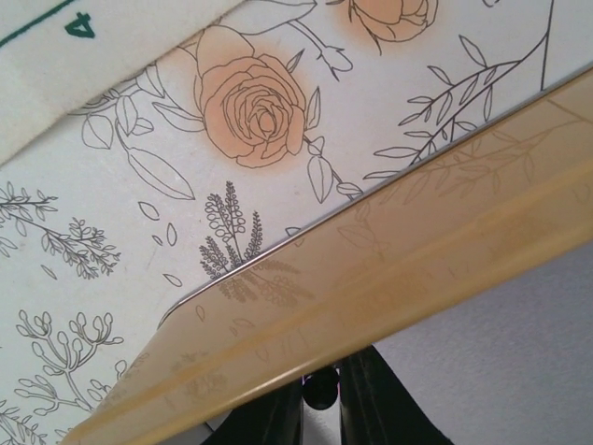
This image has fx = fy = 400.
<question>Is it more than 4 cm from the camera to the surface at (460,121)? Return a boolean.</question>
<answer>True</answer>
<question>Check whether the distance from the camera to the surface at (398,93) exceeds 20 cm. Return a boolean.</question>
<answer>False</answer>
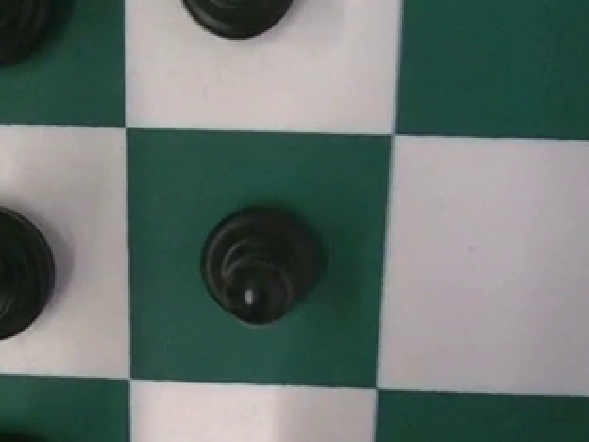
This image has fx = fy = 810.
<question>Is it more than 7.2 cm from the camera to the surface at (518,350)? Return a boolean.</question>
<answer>True</answer>
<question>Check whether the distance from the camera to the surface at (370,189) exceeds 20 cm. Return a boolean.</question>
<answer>False</answer>
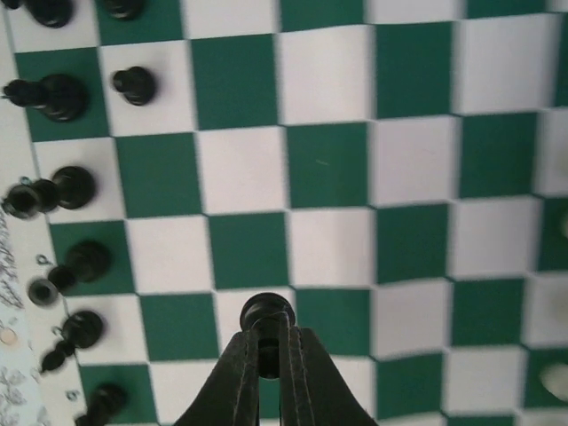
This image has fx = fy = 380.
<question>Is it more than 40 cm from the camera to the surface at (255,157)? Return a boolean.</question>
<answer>False</answer>
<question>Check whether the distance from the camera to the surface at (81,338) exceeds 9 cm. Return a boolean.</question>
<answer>True</answer>
